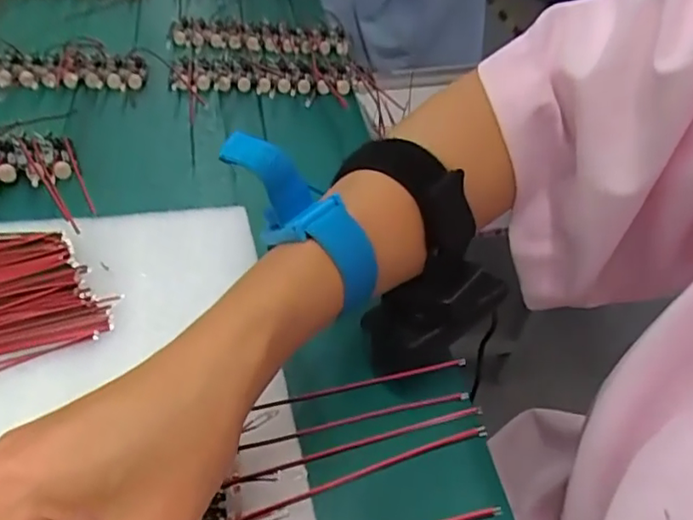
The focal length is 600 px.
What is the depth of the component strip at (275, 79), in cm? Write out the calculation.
Endpoints: (168, 76), (358, 81)
Actual size ≈ 15.3 cm
Size in the image = √((358 − 168)² + (81 − 76)²) = 190 px
Depth = focal length × actual size / size in the image = 600 × 15.3 / 190 = 48.3 cm
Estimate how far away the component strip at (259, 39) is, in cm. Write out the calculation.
Endpoints: (169, 30), (349, 43)
Actual size ≈ 16.2 cm
Size in the image = √((349 − 169)² + (43 − 30)²) = 180 px
Depth = focal length × actual size / size in the image = 600 × 16.2 / 180 = 54.0 cm
